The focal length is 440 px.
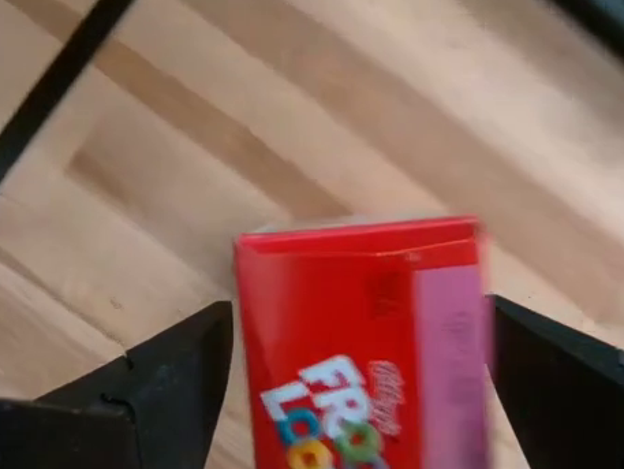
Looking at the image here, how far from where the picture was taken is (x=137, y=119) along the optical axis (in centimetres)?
18.9

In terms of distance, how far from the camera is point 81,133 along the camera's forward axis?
0.188 m

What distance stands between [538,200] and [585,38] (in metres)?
0.075

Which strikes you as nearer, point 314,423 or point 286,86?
point 314,423

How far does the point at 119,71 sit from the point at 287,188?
8.6 cm

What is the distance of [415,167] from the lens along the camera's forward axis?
196 millimetres

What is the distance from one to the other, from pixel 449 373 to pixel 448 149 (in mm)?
140

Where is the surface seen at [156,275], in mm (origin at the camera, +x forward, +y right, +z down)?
(193, -68, 18)

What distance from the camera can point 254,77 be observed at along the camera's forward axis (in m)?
0.190

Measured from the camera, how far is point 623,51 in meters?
0.192

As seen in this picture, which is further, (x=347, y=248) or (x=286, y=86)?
(x=286, y=86)

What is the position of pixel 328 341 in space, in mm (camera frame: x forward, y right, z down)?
(74, 3, 18)

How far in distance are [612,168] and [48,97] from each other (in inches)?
9.86

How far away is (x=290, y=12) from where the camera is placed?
0.189 meters

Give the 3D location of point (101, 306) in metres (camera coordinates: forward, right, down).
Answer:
(0.193, -0.092, 0.032)

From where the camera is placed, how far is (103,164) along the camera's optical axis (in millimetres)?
189

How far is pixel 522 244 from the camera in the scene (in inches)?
7.88

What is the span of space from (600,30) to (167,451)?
0.751 ft

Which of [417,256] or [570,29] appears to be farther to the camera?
[570,29]

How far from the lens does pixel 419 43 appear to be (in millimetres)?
193

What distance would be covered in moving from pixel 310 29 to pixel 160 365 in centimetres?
16.4
